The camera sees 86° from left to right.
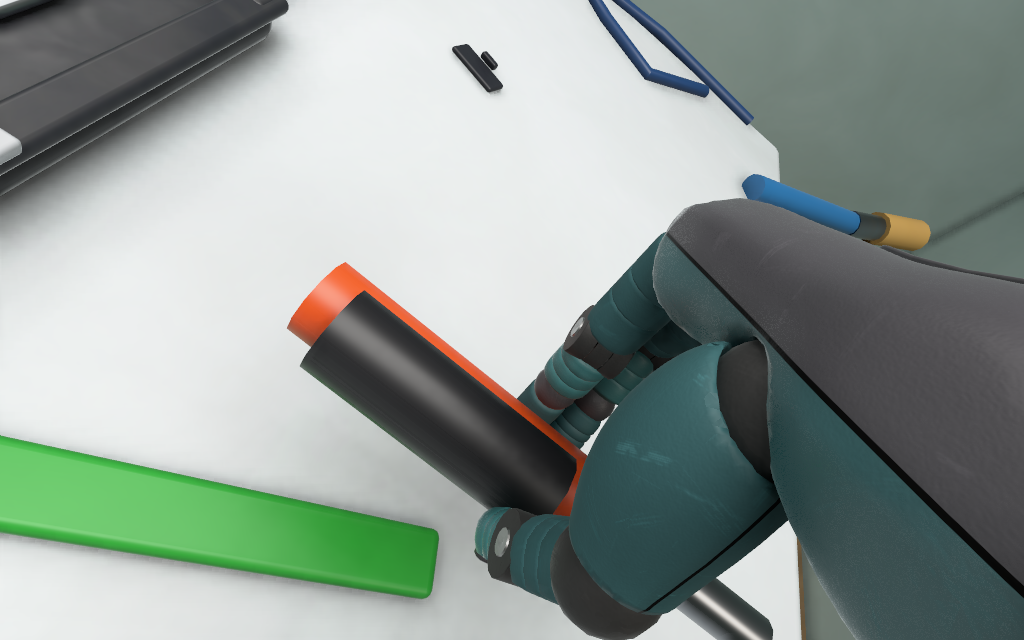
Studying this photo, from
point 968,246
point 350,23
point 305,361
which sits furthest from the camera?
point 968,246

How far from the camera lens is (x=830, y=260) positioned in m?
0.080

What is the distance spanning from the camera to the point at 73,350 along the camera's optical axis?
0.672 feet

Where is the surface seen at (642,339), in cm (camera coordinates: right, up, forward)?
(3.4, -0.5, 14.6)

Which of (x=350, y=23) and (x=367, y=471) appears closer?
(x=367, y=471)

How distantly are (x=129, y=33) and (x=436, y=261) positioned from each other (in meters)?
0.179

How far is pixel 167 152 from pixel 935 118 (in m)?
1.987

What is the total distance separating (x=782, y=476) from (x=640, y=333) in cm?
7.6

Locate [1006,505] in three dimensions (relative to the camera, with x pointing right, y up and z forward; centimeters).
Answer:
(4.1, -1.6, 4.6)

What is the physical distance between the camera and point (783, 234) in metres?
0.093

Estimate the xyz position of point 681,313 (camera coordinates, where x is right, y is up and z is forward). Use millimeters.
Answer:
(33, 1, 108)

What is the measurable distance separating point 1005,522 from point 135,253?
27.7cm

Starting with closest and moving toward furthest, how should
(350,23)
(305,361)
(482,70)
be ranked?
(305,361) → (350,23) → (482,70)

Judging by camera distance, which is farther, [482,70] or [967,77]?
[967,77]

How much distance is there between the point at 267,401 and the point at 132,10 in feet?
0.663

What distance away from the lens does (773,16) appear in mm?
1540

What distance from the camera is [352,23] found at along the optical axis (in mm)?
383

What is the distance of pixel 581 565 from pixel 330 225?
0.242 meters

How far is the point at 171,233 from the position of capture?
24.5cm

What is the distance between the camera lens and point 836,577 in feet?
0.202

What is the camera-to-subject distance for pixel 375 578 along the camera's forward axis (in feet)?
0.709

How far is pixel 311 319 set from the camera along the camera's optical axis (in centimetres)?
15.1

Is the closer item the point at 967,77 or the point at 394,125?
the point at 394,125
